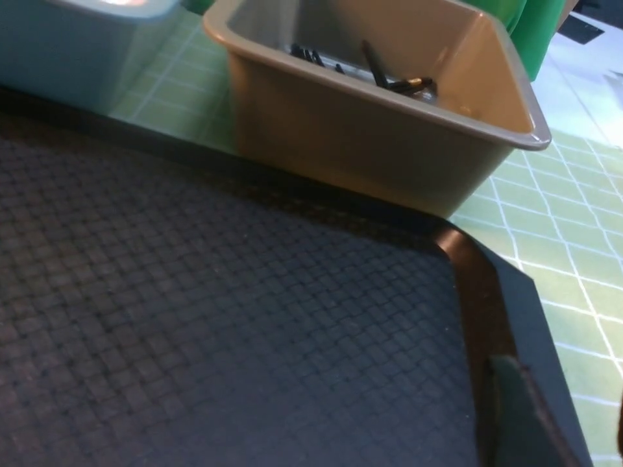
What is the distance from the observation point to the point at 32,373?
25.0 cm

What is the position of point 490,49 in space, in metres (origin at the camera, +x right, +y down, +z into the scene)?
(0.159, -0.163, 0.515)

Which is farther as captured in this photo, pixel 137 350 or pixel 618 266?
pixel 618 266

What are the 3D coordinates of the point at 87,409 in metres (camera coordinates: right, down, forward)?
(-0.088, 0.070, 0.241)

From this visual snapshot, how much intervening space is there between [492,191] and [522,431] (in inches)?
16.51

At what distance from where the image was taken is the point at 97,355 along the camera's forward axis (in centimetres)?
26.4

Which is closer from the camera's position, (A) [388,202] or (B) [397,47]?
(A) [388,202]

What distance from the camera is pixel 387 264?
359mm

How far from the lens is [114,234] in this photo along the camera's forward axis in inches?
12.89

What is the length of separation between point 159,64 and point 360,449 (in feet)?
1.187

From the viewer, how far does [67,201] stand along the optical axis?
1.118 ft

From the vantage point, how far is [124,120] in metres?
0.414

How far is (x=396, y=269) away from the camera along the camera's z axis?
35.8 cm

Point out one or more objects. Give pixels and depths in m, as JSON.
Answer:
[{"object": "brown bin", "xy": [356, 129], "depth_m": 0.374}]

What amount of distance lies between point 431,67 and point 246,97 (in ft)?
0.945

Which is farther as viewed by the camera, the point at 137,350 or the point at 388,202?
the point at 388,202

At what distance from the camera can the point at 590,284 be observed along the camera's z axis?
38.9 cm

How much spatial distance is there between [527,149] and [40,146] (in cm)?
29.8
